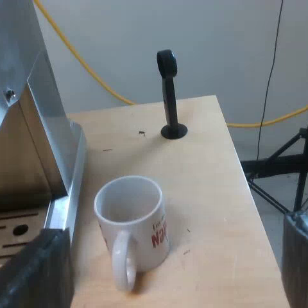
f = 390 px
Next, the distance between the table at (214, 167) and the point at (88, 136). (in m) 0.253 m
depth from camera for the point at (86, 61)
(in m) 1.301 m
Which sits further from the lens, the point at (7, 285) or the table at (214, 167)? The table at (214, 167)
depth of the point at (45, 183)
(in m) 0.532 m
What's the camera depth reading for the point at (275, 266)? (in m) 0.482 m
